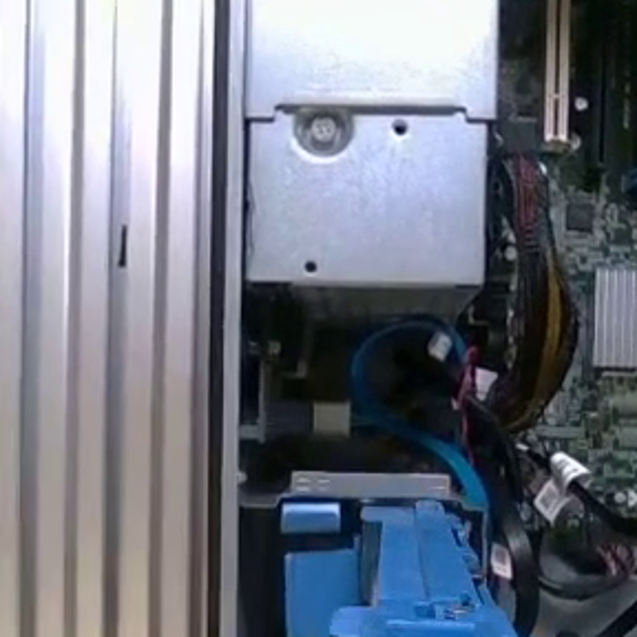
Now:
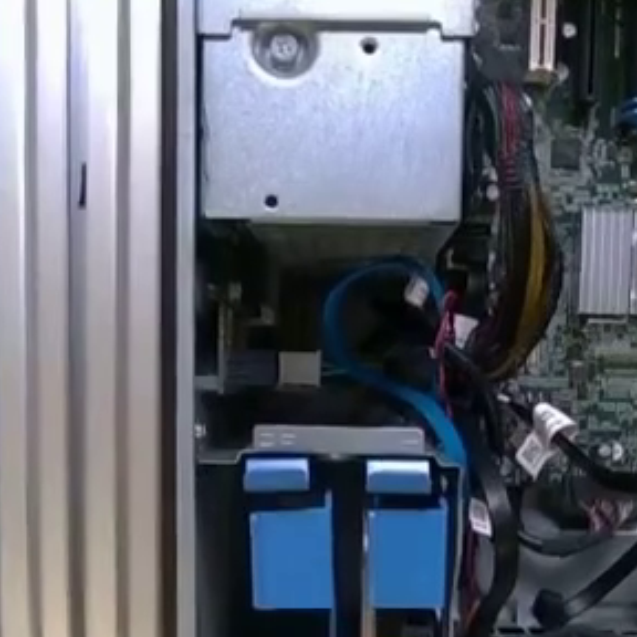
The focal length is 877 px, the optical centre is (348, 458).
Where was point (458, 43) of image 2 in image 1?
[482, 125]
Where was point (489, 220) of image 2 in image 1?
[508, 279]
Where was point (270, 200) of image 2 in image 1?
[310, 265]
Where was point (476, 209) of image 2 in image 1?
[496, 269]
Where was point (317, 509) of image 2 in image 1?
[346, 550]
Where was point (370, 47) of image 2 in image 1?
[401, 129]
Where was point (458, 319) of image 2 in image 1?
[480, 373]
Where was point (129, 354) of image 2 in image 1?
[165, 405]
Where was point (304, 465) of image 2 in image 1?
[336, 509]
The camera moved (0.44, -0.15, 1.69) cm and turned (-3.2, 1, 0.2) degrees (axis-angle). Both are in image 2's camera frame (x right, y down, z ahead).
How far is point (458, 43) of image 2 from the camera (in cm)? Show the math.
Match in image 1: (482, 125)
Lens distortion: small
Without the rotation = (482, 125) rotated by (3.2, -1, -0.2) degrees = (468, 68)
Shift in y = 68 - 43 = 25 px
Pixels from centre = 68 - 458 = -390 px
Depth = (focal length * move down - pixels from centre * move ahead) / shift = (877 * (-0.15) - (-390) * 1.69) / 25 = (-131.55 - (-659.1)) / 25 = 527.55 / 25 = 21.1 cm
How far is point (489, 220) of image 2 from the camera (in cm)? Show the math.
Match in image 1: (508, 279)
Lens distortion: small
Without the rotation = (508, 279) rotated by (3.2, -1, -0.2) degrees = (494, 227)
Shift in y = 227 - 220 = 7 px, too small to triangulate
Estimated depth: about 34.8 cm
